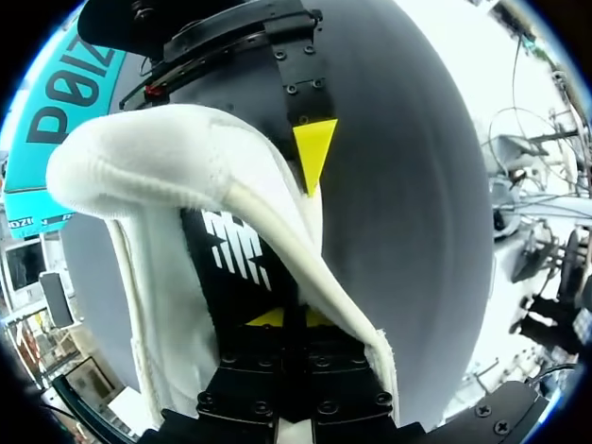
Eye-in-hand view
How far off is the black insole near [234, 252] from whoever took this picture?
Close to 104 mm.

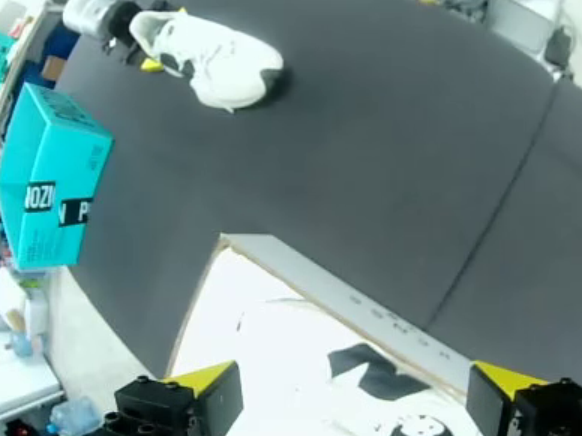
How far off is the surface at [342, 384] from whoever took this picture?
Close to 252 mm.

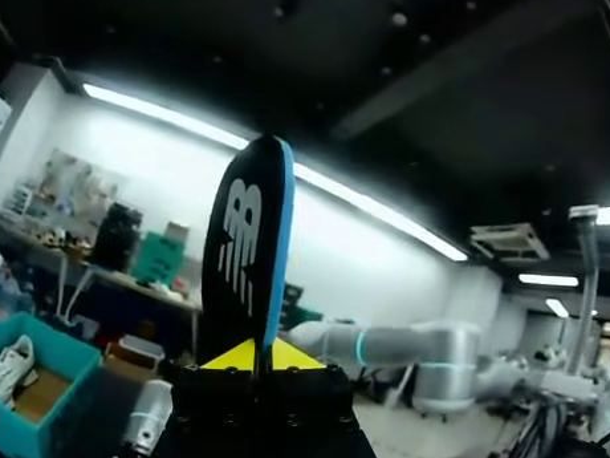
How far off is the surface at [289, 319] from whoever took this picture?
Close to 2891 mm.

